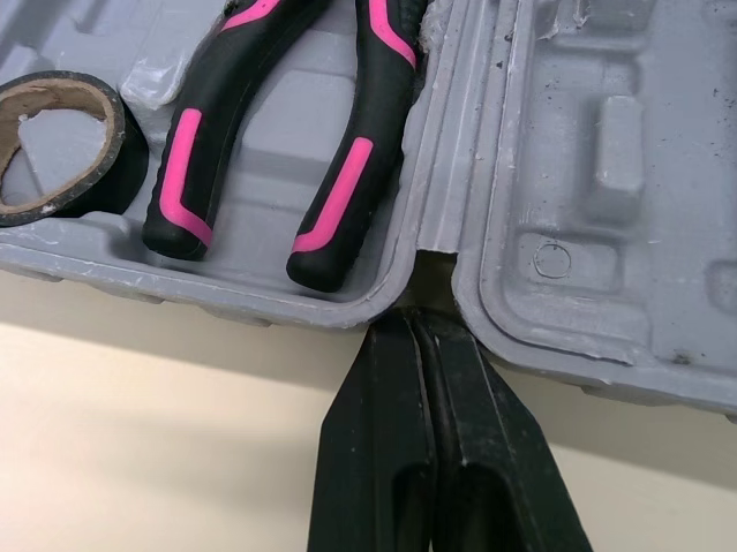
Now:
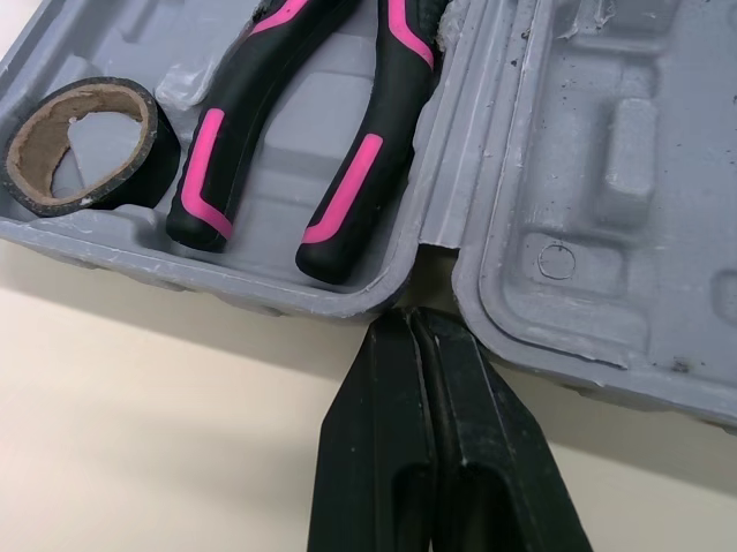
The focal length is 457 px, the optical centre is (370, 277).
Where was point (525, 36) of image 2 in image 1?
[508, 38]
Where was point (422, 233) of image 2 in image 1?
[419, 239]
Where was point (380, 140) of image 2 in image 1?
[370, 143]
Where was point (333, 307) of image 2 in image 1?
[334, 317]
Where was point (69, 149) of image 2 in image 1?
[20, 150]
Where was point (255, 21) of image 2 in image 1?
[227, 15]
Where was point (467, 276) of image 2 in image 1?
[467, 280]
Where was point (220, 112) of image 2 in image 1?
[197, 112]
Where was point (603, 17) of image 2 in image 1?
[582, 17]
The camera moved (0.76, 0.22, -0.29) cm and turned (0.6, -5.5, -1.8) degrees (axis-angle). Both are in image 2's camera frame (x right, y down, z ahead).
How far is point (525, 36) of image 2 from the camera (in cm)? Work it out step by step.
Same point in image 1: (508, 38)
Lens distortion: small
Without the rotation = (508, 38) rotated by (-0.6, 5.5, 1.8) degrees = (564, 41)
Disparity in x = 564 - 525 = 39 px
Pixels from centre = 564 - 370 = 194 px
Depth = (focal length × move right - pixels from centre × move ahead) / disparity = (457 × 0.76 - 194 × (-0.29)) / 39 = (347.32 - (-56.26)) / 39 = 403.58 / 39 = 10.3 cm
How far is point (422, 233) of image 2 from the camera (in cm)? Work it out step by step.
Same point in image 1: (419, 239)
Lens distortion: small
Without the rotation = (419, 239) rotated by (-0.6, 5.5, 1.8) degrees = (465, 246)
Disparity in x = 465 - 422 = 43 px
Pixels from centre = 465 - 370 = 95 px
Depth = (focal length × move right - pixels from centre × move ahead) / disparity = (457 × 0.76 - 95 × (-0.29)) / 43 = (347.32 - (-27.55)) / 43 = 374.87 / 43 = 8.7 cm
